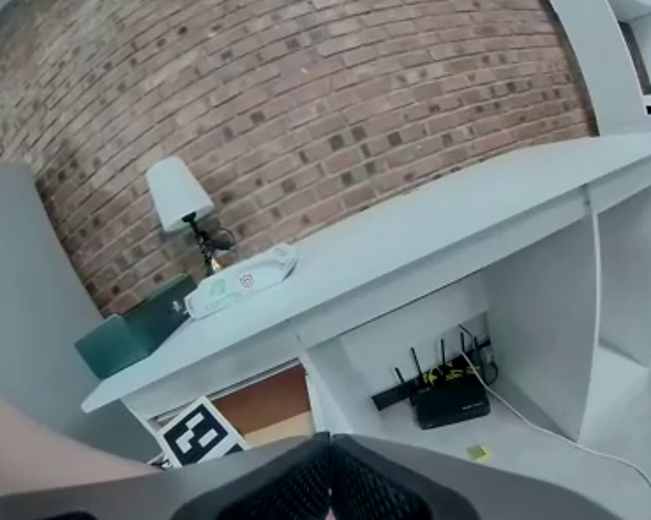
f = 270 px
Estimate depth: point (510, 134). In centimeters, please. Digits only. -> 91.1
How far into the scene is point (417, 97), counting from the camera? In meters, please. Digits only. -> 0.862
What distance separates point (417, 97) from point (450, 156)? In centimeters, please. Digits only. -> 23.8
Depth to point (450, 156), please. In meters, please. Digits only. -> 0.907
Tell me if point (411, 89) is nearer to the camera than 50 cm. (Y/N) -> N
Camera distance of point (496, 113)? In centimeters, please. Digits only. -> 89.2
